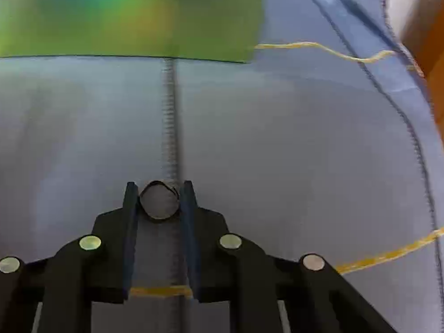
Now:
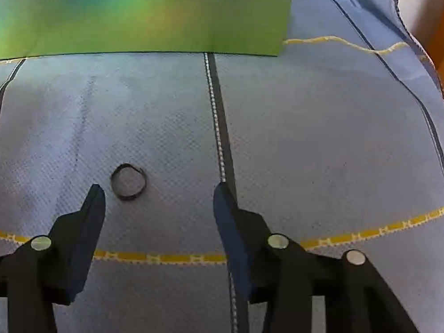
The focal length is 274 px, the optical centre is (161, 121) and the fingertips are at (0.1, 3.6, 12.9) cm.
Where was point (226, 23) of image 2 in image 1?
[193, 25]
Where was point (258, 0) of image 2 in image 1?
[229, 0]
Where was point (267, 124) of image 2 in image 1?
[233, 137]
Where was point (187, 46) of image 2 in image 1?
[156, 50]
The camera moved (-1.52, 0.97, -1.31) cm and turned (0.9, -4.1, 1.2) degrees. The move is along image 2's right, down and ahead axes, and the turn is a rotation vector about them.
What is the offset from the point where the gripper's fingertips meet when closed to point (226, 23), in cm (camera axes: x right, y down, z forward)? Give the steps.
In image 1: (193, 25)
Lens distortion: too large to triangulate
Depth ≈ 17.9 cm
Right of the camera ≈ 4.5 cm
Down from the camera ≈ -6.8 cm
From the fingertips = (right, down, depth) - fingertips = (4.5, -6.8, 17.9) - (0.1, 3.6, 12.9) = (4.4, -10.4, 5.0) cm
Between the fingers? no
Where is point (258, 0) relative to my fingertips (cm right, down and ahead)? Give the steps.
In image 1: (229, 0)
Lens distortion: too large to triangulate
Depth ≈ 16.0 cm
Right of the camera ≈ 6.4 cm
Down from the camera ≈ -8.0 cm
From the fingertips = (right, down, depth) - fingertips = (6.4, -8.0, 16.0) - (0.1, 3.6, 12.9) = (6.3, -11.6, 3.1) cm
Between the fingers? no
